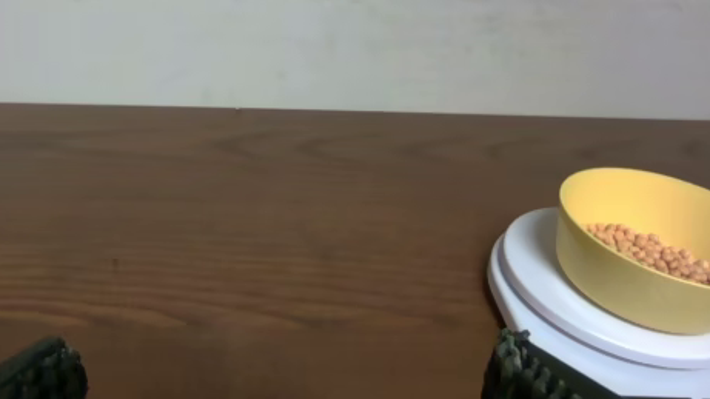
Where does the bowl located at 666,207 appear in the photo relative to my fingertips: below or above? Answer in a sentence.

The bowl located at 666,207 appears above the fingertips in the photo.

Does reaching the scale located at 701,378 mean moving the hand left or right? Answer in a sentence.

To line up with the scale located at 701,378, the gripper must shift right.

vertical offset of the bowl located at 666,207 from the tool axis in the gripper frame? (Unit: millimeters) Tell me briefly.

Go 86 millimeters down.

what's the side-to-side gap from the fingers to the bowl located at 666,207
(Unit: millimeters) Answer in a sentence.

The sideways correction needed to align the end effector with the bowl located at 666,207 is 256 millimeters right.

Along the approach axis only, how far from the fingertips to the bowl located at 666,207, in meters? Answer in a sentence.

The forward offset of the bowl located at 666,207 from the gripper's fingertips along the approach axis is 0.228 meters.

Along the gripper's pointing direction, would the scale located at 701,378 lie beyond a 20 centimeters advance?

No.

